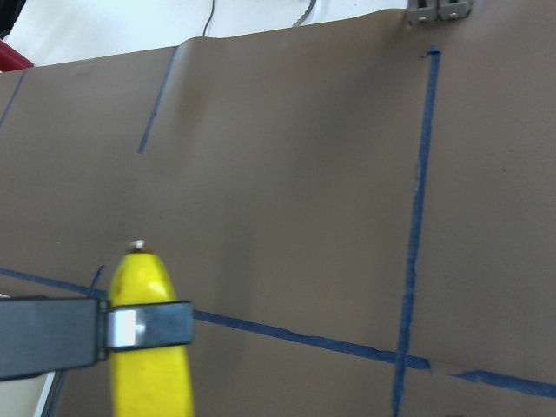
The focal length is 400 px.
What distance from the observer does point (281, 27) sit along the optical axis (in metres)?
0.705

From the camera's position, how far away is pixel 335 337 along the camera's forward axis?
385 mm

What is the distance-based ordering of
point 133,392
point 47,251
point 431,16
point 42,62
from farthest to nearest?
point 42,62, point 47,251, point 431,16, point 133,392

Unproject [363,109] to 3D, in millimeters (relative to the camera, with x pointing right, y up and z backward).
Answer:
(97, 112, -463)

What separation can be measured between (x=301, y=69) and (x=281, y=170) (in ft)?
0.474

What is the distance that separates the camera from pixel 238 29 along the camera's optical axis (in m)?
0.752

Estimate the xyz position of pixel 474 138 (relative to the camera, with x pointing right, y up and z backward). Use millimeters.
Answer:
(195, 68, -399)

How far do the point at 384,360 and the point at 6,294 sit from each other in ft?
1.805

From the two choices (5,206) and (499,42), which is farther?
(5,206)

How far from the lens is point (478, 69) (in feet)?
1.393

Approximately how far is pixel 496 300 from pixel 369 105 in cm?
24.4

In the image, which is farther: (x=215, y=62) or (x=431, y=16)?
(x=215, y=62)

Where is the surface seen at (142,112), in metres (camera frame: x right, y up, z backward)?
(-0.211, 0.146, -0.621)

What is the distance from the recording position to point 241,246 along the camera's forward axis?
463 mm

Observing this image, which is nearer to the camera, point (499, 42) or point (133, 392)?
point (133, 392)

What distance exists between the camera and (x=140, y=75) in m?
0.658

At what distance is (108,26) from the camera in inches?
37.17

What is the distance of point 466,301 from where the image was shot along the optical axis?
0.351 meters

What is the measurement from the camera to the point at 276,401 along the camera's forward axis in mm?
385

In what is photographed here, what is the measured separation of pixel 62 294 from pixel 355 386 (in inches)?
16.29

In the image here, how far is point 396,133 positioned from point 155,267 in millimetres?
329

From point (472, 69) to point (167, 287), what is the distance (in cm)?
39.8

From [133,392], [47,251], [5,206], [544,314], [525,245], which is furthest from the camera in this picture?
[5,206]
